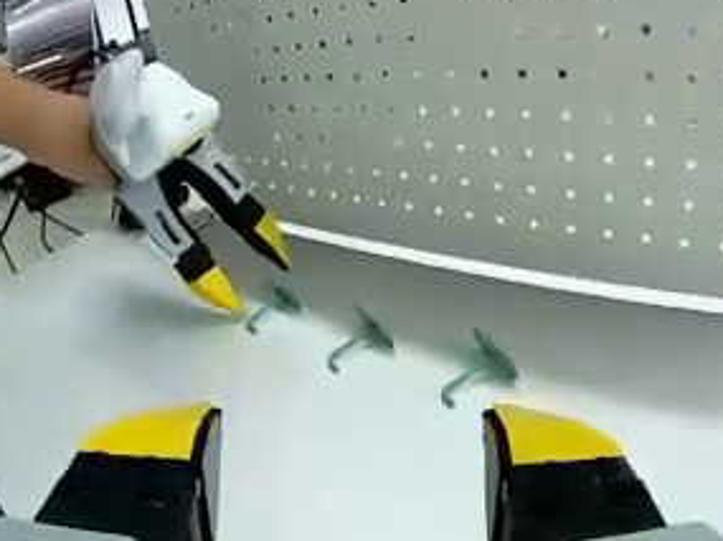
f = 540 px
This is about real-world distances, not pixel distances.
For the log: distance between pixel (429, 328) and pixel (668, 133)? Answer in a sentence.
Going straight from pixel (429, 328) to pixel (668, 133) covers 19.5 centimeters.

For the log: distance between pixel (11, 54) and pixel (597, 369)? Answer in a sentence.
Going straight from pixel (11, 54) to pixel (597, 369) covers 106.6 centimeters.

For the log: distance between pixel (336, 92) and pixel (531, 501)? Answer in a sentence.
Going straight from pixel (336, 92) to pixel (531, 501) covers 35.5 centimeters.

Which is farther out, pixel (668, 133) or pixel (531, 501)? Answer in a sentence.
Of the two, pixel (668, 133) and pixel (531, 501), the farther is pixel (668, 133).

Could you estimate how far pixel (429, 328) is from the camera? Answer in a sentence.
In camera coordinates, pixel (429, 328) has a depth of 35.9 centimeters.

